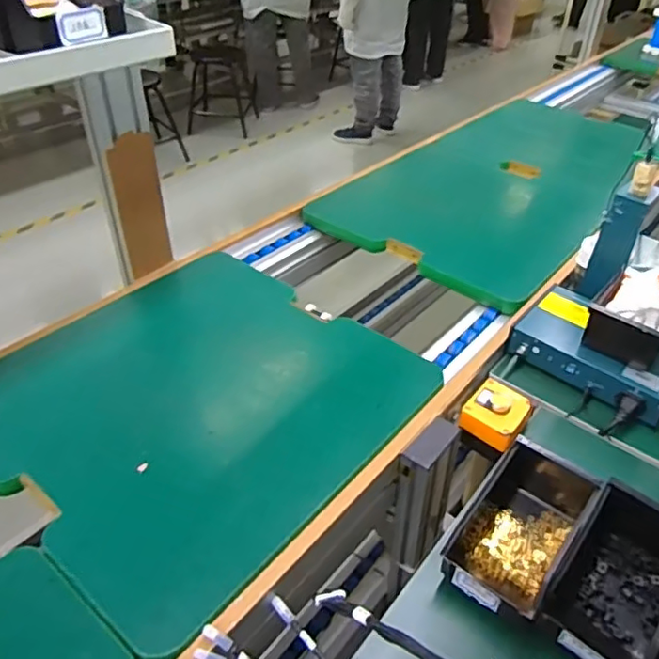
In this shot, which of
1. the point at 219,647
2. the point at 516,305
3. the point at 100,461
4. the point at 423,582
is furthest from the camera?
the point at 516,305

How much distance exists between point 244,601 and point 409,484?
24.9 cm

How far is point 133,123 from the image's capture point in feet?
2.816

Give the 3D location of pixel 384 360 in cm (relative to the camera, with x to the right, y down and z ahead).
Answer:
(8.0, 4.4, 84.1)

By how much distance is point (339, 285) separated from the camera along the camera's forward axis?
2698 millimetres

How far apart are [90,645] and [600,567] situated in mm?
515

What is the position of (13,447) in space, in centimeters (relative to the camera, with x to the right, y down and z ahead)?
(-36.3, 13.6, 71.1)

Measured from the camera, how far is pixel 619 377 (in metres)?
0.798

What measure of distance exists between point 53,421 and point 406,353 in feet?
1.532

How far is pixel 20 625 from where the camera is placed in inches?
22.66

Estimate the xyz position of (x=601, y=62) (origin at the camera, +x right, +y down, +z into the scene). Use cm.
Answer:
(104.5, -102.6, 217.4)

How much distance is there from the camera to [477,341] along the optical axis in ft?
2.981

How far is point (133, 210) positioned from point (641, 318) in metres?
0.768

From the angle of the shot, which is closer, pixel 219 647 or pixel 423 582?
pixel 219 647

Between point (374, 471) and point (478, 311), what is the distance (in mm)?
399

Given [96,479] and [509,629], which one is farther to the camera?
[96,479]

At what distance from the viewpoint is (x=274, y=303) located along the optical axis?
0.963 meters

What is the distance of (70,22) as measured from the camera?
0.582m

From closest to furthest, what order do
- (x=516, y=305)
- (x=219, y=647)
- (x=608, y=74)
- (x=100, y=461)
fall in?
1. (x=219, y=647)
2. (x=100, y=461)
3. (x=516, y=305)
4. (x=608, y=74)

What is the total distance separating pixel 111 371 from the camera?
803 mm

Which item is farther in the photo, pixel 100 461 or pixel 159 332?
pixel 159 332

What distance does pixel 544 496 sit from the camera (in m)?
0.705

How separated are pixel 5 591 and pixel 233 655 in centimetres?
23.0
